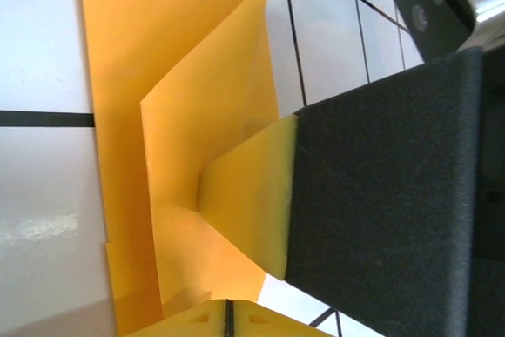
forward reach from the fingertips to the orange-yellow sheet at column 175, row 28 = 6.8 centimetres
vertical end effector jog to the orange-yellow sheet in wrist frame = up: 7.0 centimetres
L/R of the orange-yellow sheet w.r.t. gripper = left
